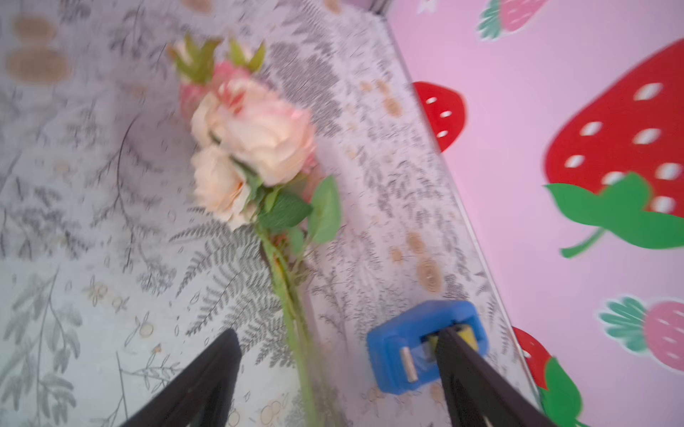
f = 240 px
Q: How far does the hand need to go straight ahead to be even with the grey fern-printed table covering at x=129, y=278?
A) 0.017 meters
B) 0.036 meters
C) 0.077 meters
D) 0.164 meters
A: C
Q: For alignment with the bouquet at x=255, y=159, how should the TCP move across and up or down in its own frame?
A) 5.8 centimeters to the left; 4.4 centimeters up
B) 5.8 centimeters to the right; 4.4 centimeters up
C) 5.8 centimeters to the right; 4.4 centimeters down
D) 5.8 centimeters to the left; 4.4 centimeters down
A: A
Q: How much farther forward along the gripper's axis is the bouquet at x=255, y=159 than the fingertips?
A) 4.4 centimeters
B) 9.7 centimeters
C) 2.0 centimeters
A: B
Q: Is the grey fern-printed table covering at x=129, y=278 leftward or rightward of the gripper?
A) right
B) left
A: B
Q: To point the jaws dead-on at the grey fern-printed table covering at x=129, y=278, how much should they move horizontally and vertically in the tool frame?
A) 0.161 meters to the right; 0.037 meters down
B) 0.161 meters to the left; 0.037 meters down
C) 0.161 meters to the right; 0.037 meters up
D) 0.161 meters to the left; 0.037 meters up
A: B
